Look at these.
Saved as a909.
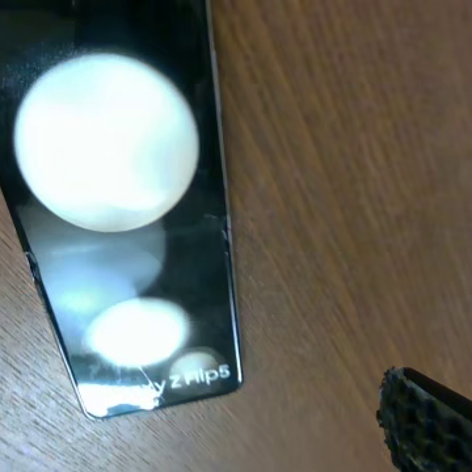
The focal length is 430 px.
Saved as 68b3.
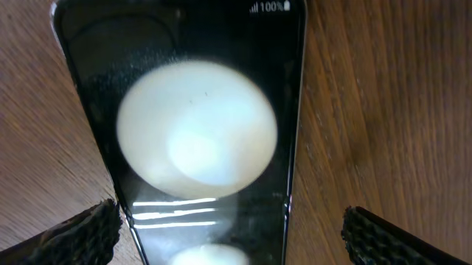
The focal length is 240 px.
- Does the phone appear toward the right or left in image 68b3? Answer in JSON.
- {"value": "left"}
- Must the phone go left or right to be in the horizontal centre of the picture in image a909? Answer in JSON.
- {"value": "right"}
